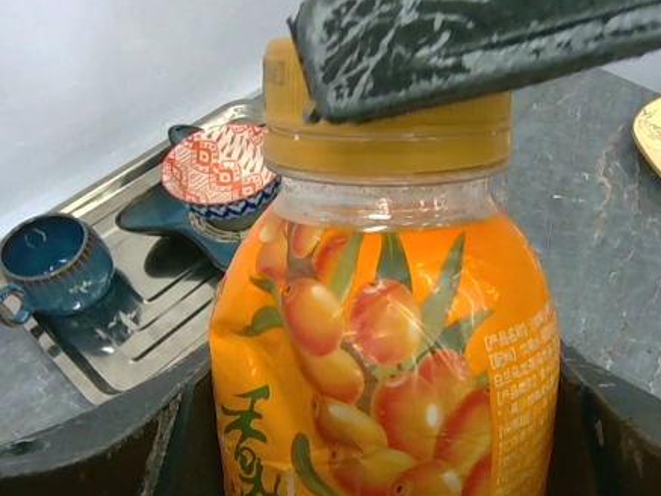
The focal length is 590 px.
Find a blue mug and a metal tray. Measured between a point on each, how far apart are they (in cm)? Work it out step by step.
Blue mug: at (62, 245), depth ≈ 54.0 cm
Metal tray: at (153, 313), depth ≈ 53.5 cm
Difference in the image plane ≈ 10.6 cm
Depth difference = 54.0 - 53.5 = 0.5 cm
Total distance = sqrt(difference in the image plane^2 + depth difference^2) = sqrt(10.6^2 + 0.5^2) = 10.6 cm
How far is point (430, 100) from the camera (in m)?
0.064
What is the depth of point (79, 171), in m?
0.654
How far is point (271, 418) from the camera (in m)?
0.093
